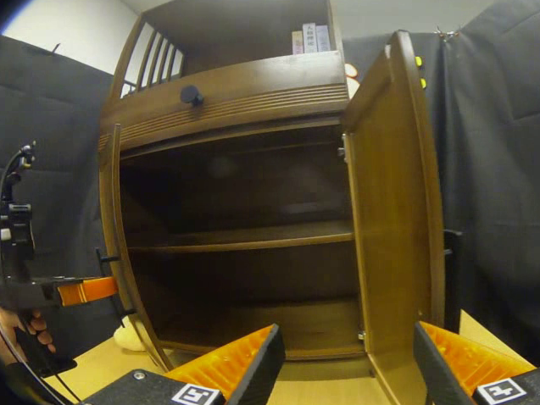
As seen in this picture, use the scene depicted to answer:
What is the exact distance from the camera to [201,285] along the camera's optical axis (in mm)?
910

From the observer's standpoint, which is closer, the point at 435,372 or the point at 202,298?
the point at 435,372

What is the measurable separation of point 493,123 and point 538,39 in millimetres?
424

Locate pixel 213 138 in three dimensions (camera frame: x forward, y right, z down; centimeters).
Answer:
(47.7, -10.8, -12.9)

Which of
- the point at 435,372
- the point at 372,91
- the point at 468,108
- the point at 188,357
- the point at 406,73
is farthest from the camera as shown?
the point at 468,108

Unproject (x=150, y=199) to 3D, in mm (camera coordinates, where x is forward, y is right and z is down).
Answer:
(726, -345, -10)

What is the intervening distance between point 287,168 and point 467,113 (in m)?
0.802

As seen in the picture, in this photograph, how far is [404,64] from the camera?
147mm

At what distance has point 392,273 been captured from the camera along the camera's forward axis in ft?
0.772

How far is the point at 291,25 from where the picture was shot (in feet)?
2.409

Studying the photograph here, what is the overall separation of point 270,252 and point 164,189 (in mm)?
399

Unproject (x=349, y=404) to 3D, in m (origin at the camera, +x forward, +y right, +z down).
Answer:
(0.350, 0.108, 0.416)

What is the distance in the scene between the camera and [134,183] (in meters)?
0.655

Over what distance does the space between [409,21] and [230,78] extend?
1.354 metres

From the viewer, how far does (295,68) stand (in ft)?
1.427

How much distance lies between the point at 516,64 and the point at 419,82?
2.981 feet

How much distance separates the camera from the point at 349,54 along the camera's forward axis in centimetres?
116.8

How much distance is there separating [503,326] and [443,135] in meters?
0.960

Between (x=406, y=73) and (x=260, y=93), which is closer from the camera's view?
(x=406, y=73)

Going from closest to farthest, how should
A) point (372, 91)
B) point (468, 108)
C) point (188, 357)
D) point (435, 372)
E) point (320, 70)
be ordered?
point (435, 372)
point (372, 91)
point (320, 70)
point (188, 357)
point (468, 108)

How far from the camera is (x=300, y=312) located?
69.9 centimetres

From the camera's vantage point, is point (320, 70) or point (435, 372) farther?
point (320, 70)

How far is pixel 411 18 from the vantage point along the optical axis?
106.6 centimetres
